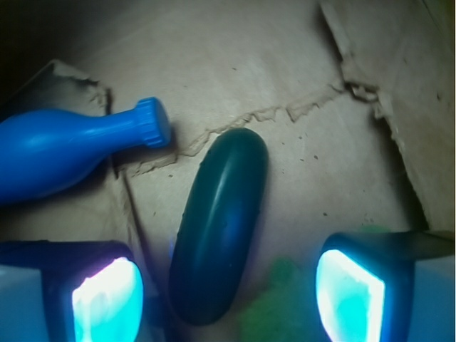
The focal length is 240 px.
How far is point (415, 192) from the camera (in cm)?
7.5
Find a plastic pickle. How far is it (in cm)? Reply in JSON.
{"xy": [219, 224], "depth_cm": 7.5}
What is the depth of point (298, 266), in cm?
9.0
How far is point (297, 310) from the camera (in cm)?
8.9
